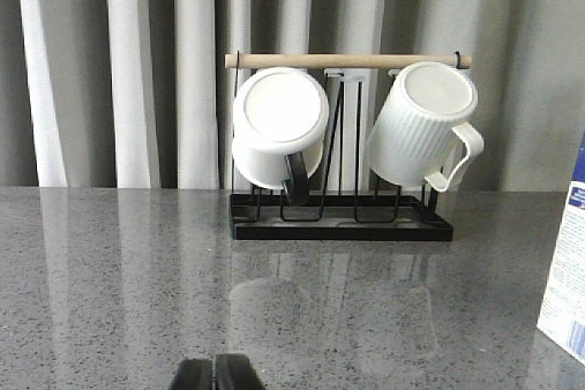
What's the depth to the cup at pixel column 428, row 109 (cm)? Somewhere near 50.5 cm.
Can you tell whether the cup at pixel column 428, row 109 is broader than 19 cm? nope
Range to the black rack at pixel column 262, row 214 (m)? Estimated at 0.643 m.
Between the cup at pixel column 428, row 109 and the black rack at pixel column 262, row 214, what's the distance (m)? About 0.212 m.
